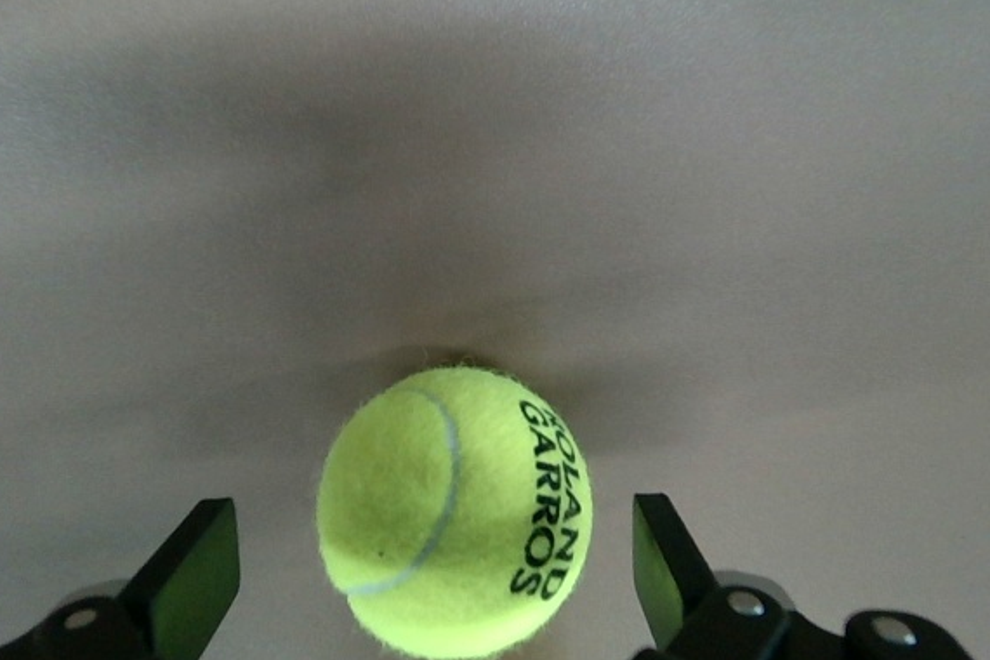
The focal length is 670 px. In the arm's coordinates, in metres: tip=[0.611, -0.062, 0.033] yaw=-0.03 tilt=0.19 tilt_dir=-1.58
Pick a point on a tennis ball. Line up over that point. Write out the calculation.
Tennis ball: at (455, 514)
Where the gripper would land: (435, 507)
Error right in the image ≈ 0.006 m
Error up in the image ≈ 0.013 m
Image right, in the arm's axes = (cos(yaw), sin(yaw)) = (cos(-0.03), sin(-0.03)) = (1.000, -0.030)
Image up, in the arm's axes = (-sin(yaw), cos(yaw)) = (0.030, 1.000)
Move = error right · image right + error up · image up = 0.006 · (1.000, -0.030) + 0.013 · (0.030, 1.000) = (0.006, 0.013) m
Goal = tip + move = (0.611, -0.062) + (0.006, 0.013) = (0.617, -0.049) m
Length of the move = √(0.006² + 0.013²) = 0.014 m
Lined up already (within 0.02 m)? 0.014 < 0.02, so yes
